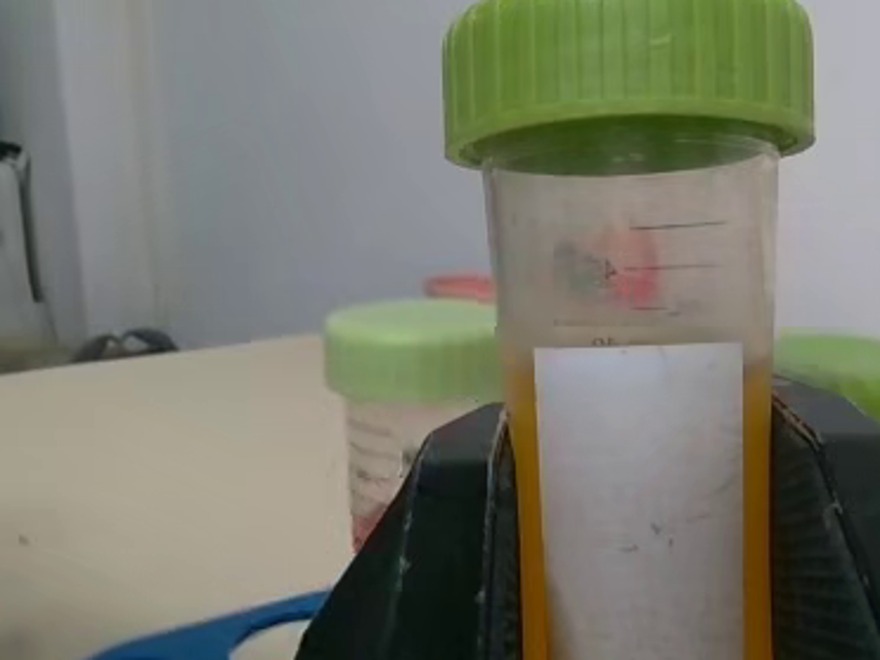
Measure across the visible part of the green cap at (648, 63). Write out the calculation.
Real size ≈ 3.2 cm
Opposite edges: (445, 71), (809, 57)
Apparent size = sqrt((809 - 445)^2 + (71 - 57)^2) = 364 px
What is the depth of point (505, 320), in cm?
8.7
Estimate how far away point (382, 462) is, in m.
0.159
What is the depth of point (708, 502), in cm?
8.1
